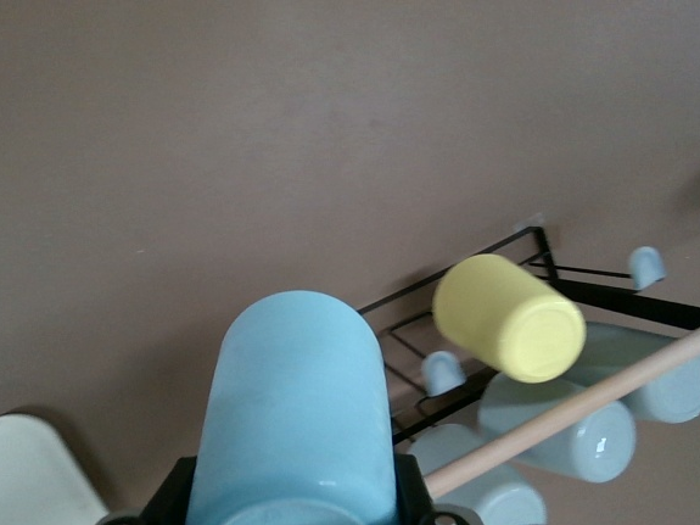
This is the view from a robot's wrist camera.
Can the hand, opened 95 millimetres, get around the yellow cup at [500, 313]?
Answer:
yes
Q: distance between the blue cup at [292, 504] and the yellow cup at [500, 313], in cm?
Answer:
From the blue cup at [292, 504] to the yellow cup at [500, 313] it is 21 centimetres.
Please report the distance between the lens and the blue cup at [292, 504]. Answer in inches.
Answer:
The blue cup at [292, 504] has a depth from the camera of 4 inches.
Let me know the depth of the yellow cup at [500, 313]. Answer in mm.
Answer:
The camera is separated from the yellow cup at [500, 313] by 288 millimetres.
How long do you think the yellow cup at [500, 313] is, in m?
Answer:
A ruler laid along the yellow cup at [500, 313] would read about 0.10 metres.
